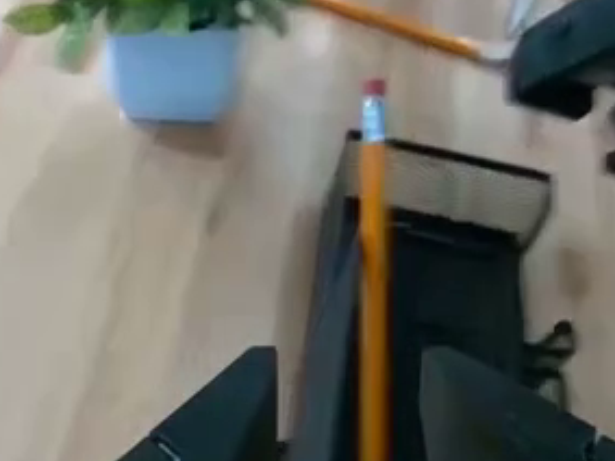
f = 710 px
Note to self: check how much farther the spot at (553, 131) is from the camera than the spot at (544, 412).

37.2 cm

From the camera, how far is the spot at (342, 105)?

43.2 cm

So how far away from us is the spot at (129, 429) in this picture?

27.6 cm

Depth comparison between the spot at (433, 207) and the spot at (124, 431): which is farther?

The spot at (433, 207)

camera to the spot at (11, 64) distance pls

40.1 cm

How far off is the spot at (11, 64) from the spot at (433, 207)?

25.0 cm

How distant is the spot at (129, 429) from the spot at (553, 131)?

32.1 cm

